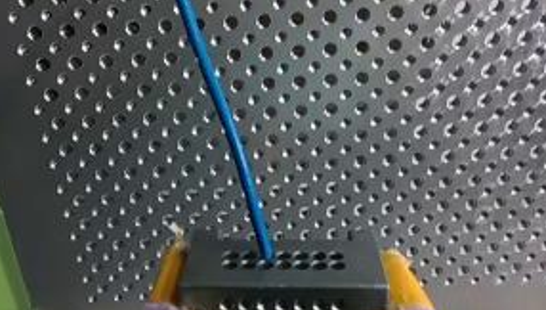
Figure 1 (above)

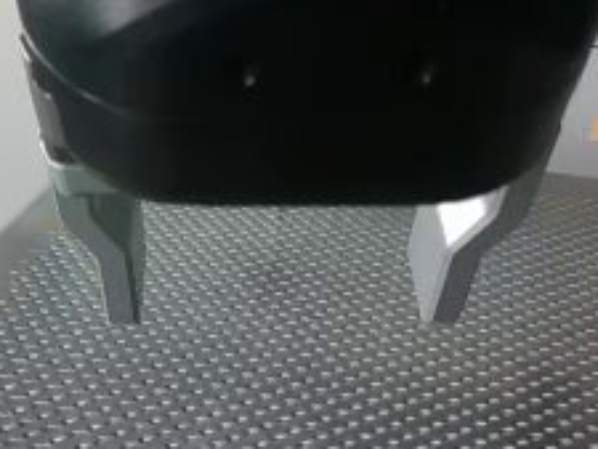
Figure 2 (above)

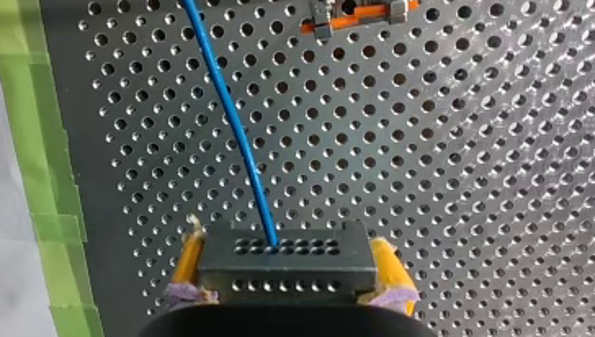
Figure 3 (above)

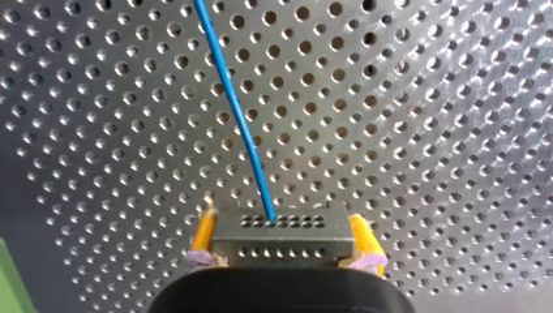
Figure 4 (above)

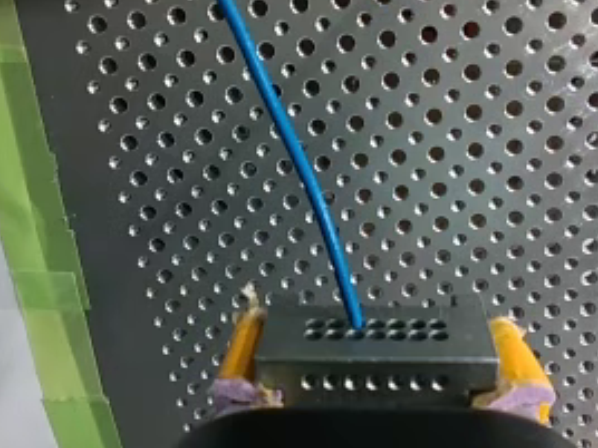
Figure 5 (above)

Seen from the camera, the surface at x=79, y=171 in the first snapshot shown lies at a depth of 40 cm.
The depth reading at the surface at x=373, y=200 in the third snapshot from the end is 38 cm.
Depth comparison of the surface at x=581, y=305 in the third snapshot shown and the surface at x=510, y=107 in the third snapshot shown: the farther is the surface at x=581, y=305 in the third snapshot shown.
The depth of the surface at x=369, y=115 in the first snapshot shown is 38 cm.
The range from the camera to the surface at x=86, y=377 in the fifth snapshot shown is 44 cm.
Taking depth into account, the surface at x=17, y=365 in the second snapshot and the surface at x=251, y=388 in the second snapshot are 19 cm apart.
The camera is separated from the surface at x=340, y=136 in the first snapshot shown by 39 cm.
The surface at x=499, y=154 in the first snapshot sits 39 cm from the camera.
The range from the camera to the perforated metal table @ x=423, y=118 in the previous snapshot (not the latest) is 27 cm.
